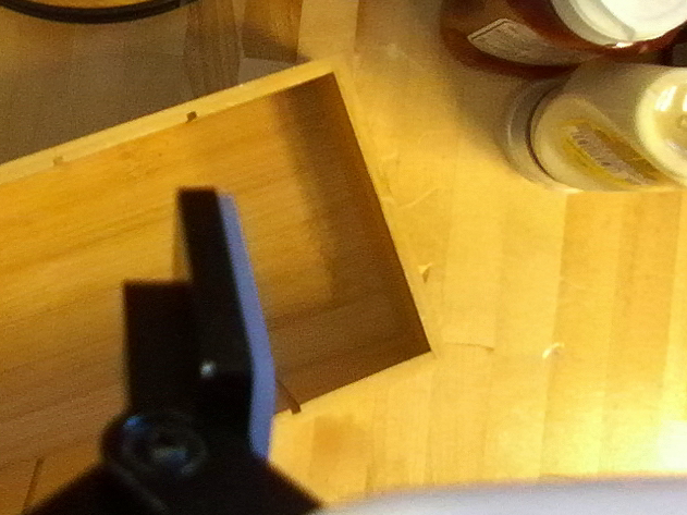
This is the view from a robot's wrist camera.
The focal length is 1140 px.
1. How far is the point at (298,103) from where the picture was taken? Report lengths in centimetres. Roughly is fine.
That's 56 cm.
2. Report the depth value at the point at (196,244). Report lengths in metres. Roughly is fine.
Maybe 0.13 m.
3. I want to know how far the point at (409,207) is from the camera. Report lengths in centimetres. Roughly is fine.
Roughly 59 cm.
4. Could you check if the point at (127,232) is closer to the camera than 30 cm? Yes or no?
No
